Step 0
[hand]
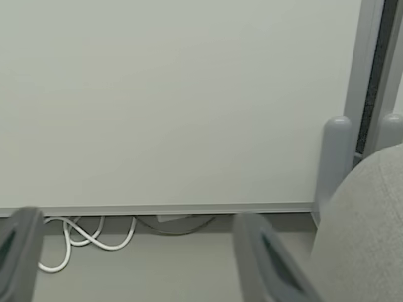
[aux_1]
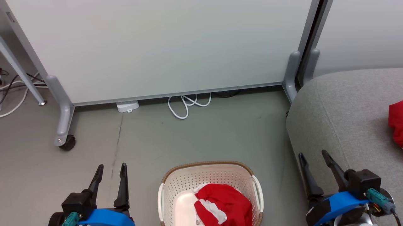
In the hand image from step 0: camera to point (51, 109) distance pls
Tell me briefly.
Estimated at 0.757 metres.
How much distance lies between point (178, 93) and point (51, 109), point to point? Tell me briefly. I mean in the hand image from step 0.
Looks like 0.204 metres.
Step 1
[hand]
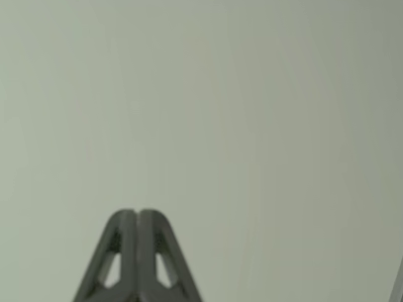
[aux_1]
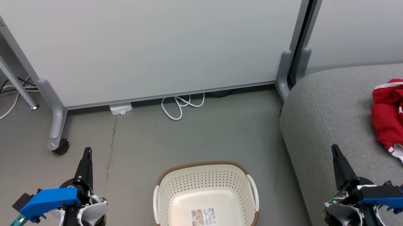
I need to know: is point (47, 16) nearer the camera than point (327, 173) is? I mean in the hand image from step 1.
yep
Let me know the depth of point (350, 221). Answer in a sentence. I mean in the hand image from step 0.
It's about 0.459 metres away.
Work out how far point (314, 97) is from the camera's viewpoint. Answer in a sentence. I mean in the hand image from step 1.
It's 0.743 metres away.
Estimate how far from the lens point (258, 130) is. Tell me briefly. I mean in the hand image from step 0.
About 0.788 metres.
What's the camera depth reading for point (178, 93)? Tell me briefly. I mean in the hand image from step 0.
Somewhere near 0.752 metres.
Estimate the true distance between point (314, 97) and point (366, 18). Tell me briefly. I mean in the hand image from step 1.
About 0.124 metres apart.
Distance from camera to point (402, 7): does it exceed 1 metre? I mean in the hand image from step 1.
nope
